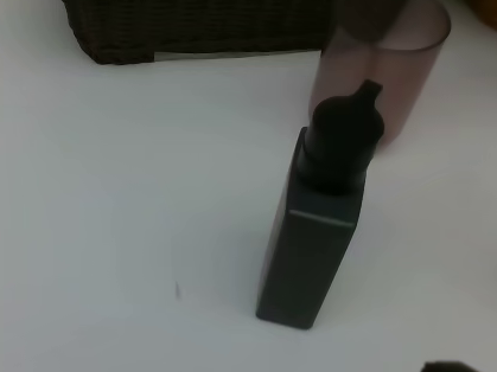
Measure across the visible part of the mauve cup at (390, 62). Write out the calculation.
Real span ≈ 6.4 cm
Edges: (331, 36), (426, 78)
Span in pixels = sqrt((426 - 331)^2 + (78 - 36)^2) = 104 px
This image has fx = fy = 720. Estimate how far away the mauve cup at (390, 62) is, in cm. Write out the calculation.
Depth = focal length * real span / span in pixels = 720 * 6.4 / 104 = 44.3 cm
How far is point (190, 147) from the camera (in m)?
0.491
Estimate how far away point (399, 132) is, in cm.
49.5
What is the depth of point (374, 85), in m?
0.328
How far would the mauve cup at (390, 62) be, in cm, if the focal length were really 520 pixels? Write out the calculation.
Depth = focal length * real span / span in pixels = 520 * 6.4 / 104 = 32.0 cm
